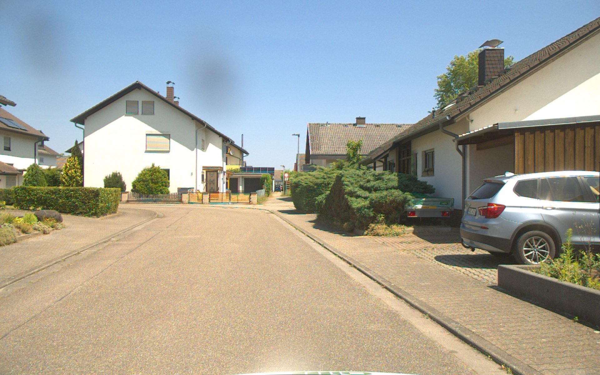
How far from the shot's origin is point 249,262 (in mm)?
10035

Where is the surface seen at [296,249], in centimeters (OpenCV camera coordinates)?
(-21, 151, 1224)

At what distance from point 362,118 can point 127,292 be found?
43.0 metres

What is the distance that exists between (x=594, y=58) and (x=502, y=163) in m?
4.20

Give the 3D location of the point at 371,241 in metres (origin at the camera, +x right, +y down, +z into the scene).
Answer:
(1.81, 1.48, 13.80)

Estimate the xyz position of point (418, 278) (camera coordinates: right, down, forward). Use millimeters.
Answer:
(1876, 1486, 8322)

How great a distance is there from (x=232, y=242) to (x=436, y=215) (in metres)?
6.53

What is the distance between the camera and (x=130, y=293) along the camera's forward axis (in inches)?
291

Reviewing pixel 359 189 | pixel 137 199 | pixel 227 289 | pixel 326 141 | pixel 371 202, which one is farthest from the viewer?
pixel 326 141

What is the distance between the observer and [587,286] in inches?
252

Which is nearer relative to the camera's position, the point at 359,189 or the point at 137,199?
the point at 359,189

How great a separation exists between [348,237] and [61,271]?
7.90 meters

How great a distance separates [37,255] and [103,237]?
391cm

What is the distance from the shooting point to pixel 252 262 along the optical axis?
10040mm

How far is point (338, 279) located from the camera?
8458mm

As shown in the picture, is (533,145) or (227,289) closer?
(227,289)

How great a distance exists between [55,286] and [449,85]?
67783 mm

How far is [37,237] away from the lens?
47.4 ft

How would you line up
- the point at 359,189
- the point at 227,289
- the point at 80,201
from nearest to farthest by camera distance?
the point at 227,289
the point at 359,189
the point at 80,201

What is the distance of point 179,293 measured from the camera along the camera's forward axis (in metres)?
7.26

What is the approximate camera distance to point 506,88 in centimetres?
1498

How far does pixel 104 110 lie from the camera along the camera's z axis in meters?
42.0

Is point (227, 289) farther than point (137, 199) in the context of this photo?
No
